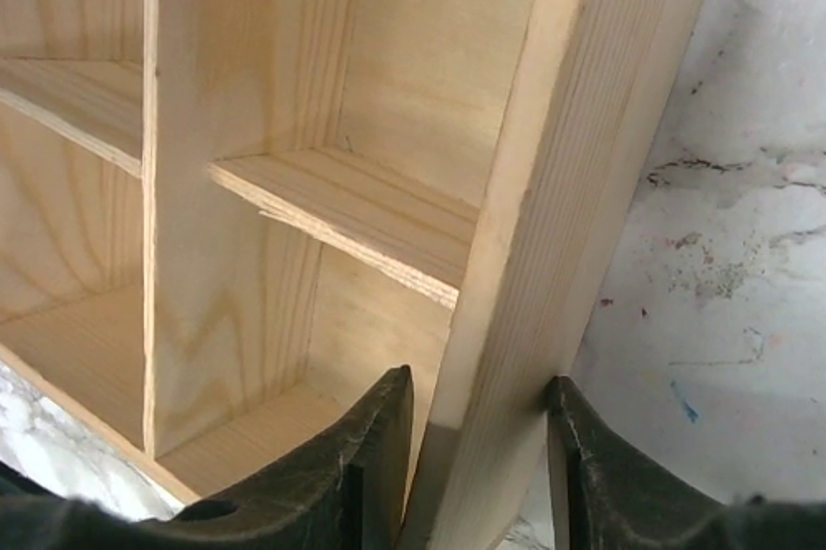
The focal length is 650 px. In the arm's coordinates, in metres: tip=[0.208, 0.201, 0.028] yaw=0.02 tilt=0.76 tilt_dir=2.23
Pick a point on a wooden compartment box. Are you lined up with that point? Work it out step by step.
Wooden compartment box: pixel (303, 148)
Going straight down, the gripper lands at: (518, 368)
Gap right in the image ~ -0.050 m
Gap up in the image ~ 0.054 m
Image right, in the arm's axes = (cos(yaw), sin(yaw)) = (cos(0.02), sin(0.02)) = (1.000, 0.020)
Image up, in the arm's axes = (-sin(yaw), cos(yaw)) = (-0.020, 1.000)
Move = gap right * image right + gap up * image up = -0.050 * (1.000, 0.020) + 0.054 * (-0.020, 1.000) = (-0.051, 0.053) m
New position = tip + move = (0.208, 0.201) + (-0.051, 0.053) = (0.157, 0.254) m
Length of the move = sqrt((-0.051)**2 + 0.053**2) = 0.074 m
Lined up (within 0.02 m)? 0.074 >= 0.02, so no
